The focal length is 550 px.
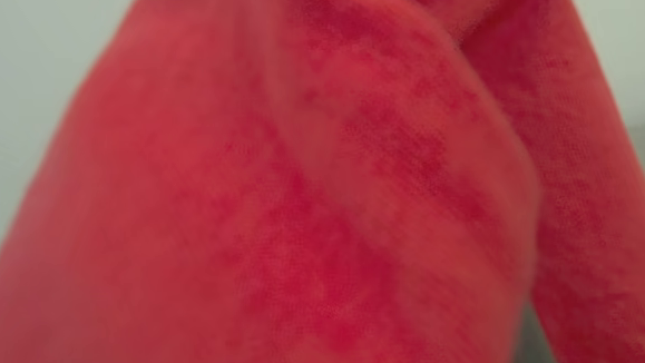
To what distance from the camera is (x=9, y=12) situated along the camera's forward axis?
1.734 feet

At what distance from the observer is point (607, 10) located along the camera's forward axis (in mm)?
592

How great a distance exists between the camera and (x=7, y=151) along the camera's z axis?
23.88 inches

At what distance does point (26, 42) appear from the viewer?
21.53 inches

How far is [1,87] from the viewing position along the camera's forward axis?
1.863 feet

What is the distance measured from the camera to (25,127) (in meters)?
0.594
